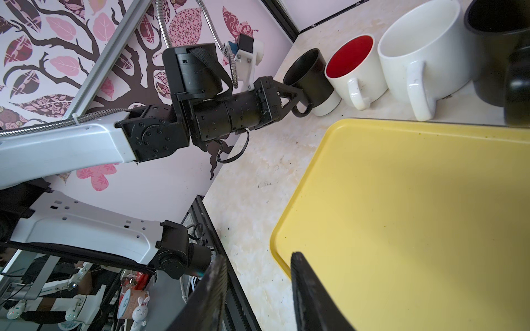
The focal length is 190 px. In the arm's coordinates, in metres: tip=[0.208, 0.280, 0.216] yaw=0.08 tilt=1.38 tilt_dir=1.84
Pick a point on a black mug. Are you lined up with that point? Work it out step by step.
Black mug: at (304, 76)
Spot straight below the gripper: (394, 317)
Error right in the picture ≈ 0.047 m, after correcting for the viewing angle (in raw pixels, the point is left of the landing spot)
Error up in the picture ≈ 0.306 m
Picture right, in the arm's axes = (cos(yaw), sin(yaw)) = (cos(0.08), sin(0.08)) = (0.997, 0.080)
Picture up, in the arm's axes = (-sin(yaw), cos(yaw)) = (-0.080, 0.997)
Move = error right × picture right + error up × picture up = 0.047 × (0.997, 0.080) + 0.306 × (-0.080, 0.997) = (0.022, 0.309) m
Goal = tip + move = (0.208, 0.280) + (0.022, 0.309) = (0.230, 0.589) m
Length of the move = √(0.022² + 0.309²) = 0.310 m
Lined up (within 0.02 m)? 0.310 ≥ 0.02, so no
